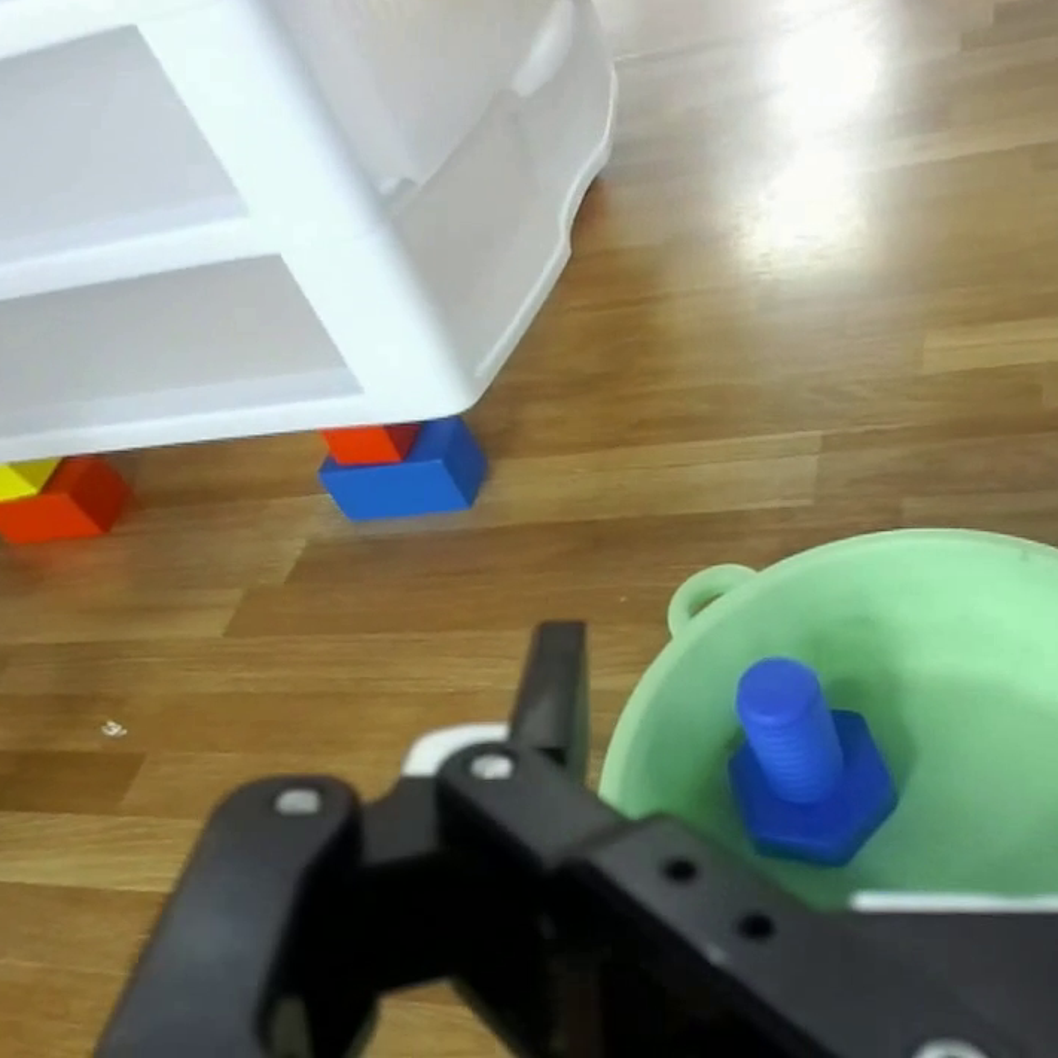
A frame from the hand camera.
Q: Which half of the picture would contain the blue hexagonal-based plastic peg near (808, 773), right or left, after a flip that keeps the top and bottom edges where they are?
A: left
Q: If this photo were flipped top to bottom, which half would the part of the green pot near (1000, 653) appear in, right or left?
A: right
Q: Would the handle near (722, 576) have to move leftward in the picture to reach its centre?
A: yes
